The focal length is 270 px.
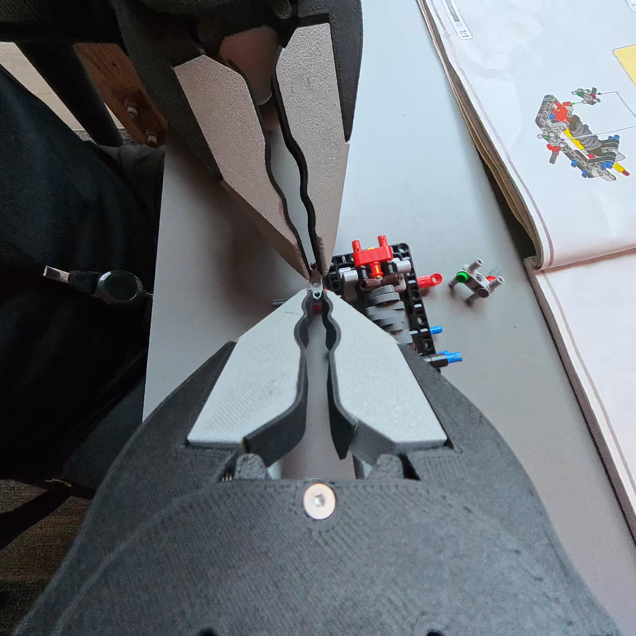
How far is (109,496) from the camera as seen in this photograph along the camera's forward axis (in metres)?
0.054

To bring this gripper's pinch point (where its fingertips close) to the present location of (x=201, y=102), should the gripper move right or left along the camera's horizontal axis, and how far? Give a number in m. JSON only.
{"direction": "left", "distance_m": 0.047}

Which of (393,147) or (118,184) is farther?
(118,184)

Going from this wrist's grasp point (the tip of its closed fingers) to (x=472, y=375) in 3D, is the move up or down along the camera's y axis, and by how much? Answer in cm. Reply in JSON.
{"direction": "down", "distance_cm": 5.1}

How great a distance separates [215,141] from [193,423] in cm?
11.2

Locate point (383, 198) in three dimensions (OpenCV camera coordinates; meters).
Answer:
(0.047, -0.086, 0.194)

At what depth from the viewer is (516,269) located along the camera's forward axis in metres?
0.184

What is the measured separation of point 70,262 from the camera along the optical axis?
198mm

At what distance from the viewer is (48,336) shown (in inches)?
7.63

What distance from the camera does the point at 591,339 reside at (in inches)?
6.69

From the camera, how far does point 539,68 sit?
206 millimetres

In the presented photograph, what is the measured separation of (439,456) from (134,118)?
122.5cm

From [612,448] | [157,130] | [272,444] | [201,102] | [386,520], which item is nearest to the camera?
[386,520]

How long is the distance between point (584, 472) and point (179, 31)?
297mm

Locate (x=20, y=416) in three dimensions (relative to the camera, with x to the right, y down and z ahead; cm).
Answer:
(-22.5, 7.5, 20.2)

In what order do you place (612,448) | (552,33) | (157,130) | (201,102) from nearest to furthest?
1. (201,102)
2. (612,448)
3. (552,33)
4. (157,130)

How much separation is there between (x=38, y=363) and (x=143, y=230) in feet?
0.475

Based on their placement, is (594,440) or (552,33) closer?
(594,440)

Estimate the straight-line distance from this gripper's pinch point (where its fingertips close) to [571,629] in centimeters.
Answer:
13.4

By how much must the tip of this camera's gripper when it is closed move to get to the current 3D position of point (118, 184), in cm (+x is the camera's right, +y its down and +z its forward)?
(-19.1, -11.4, 10.3)

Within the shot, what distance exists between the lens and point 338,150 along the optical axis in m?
0.121

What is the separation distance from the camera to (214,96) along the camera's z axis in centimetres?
10.8

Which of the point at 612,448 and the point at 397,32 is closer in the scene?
the point at 612,448

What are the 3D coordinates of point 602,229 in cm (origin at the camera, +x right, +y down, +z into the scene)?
(18.4, -5.7, 17.2)

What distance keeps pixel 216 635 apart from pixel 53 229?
25.5 cm

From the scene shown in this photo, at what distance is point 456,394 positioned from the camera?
0.253 ft

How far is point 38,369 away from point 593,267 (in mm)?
395
